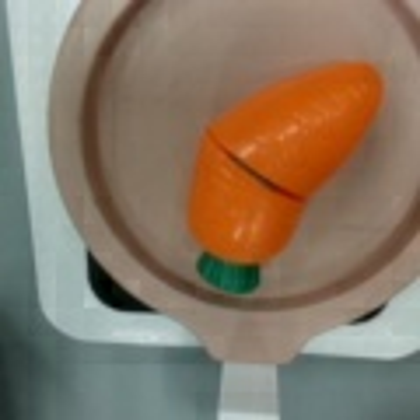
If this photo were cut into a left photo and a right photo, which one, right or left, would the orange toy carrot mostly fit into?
Right
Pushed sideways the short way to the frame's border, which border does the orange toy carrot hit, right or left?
Right
